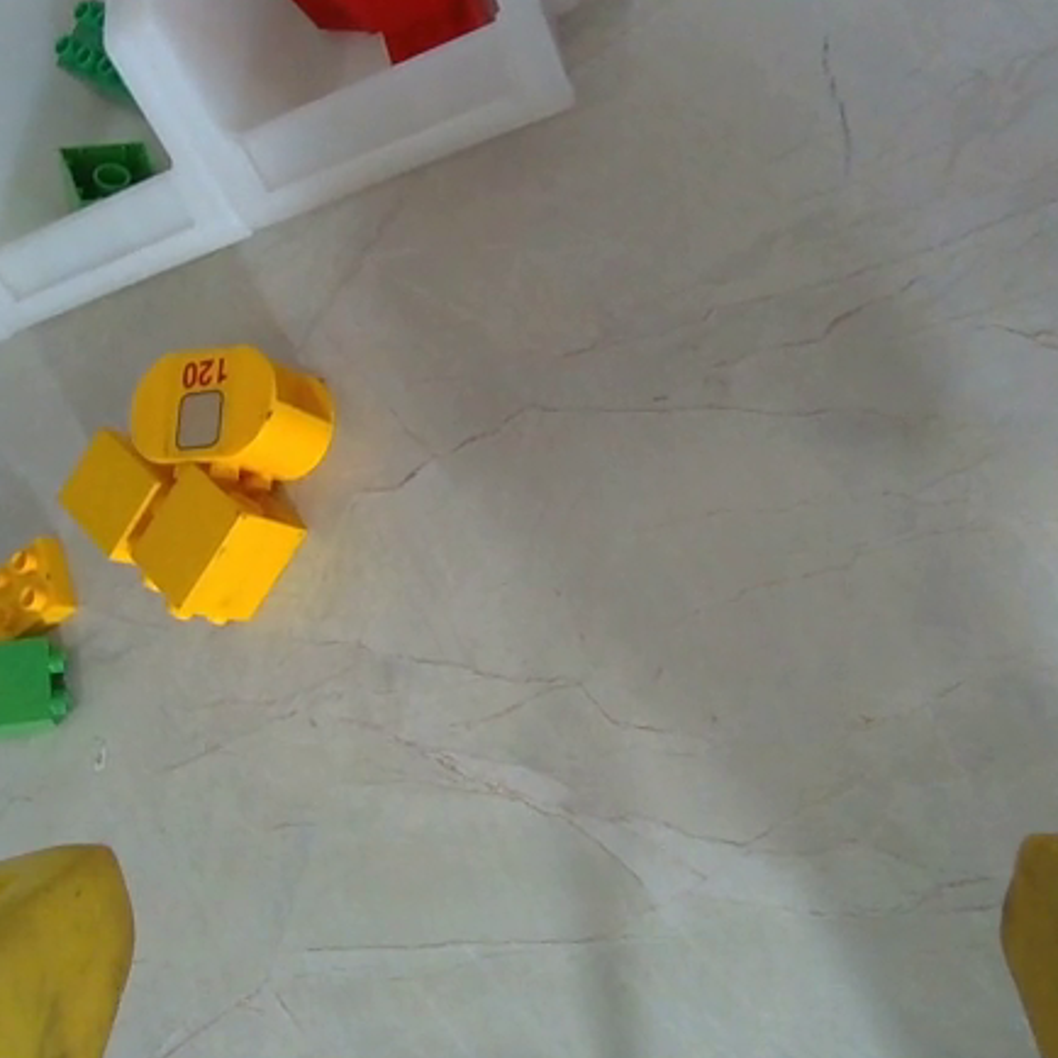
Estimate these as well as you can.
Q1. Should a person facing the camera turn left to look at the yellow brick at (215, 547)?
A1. no

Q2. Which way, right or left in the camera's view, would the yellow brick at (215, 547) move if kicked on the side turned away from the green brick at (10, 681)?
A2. left

